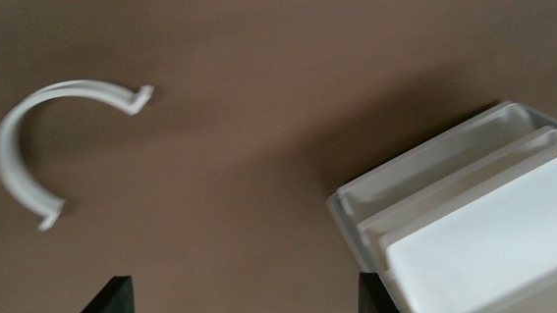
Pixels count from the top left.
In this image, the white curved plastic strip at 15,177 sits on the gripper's left.
